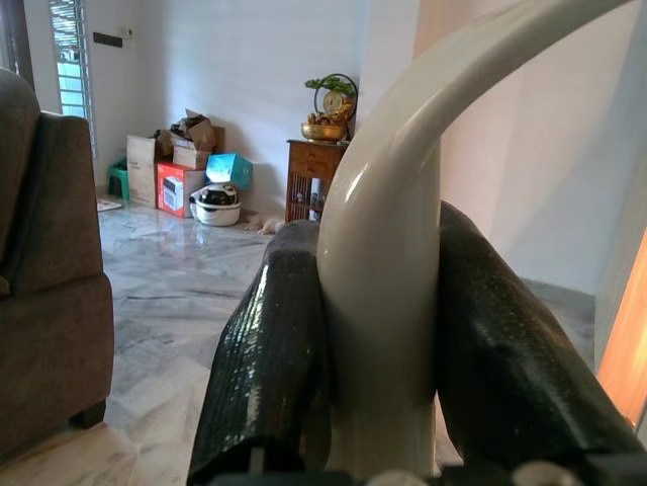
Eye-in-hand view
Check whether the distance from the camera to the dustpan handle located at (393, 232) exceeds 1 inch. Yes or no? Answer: yes
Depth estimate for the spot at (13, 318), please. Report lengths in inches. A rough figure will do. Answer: 33 inches, roughly.
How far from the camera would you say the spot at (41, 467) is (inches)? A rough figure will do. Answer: Looks like 38 inches.
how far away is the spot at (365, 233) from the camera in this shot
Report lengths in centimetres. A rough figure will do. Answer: Roughly 6 centimetres from the viewpoint.
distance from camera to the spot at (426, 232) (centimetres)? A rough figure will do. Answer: About 6 centimetres from the camera.
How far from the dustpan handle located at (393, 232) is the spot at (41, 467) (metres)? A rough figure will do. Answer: Best guess: 1.27 metres.
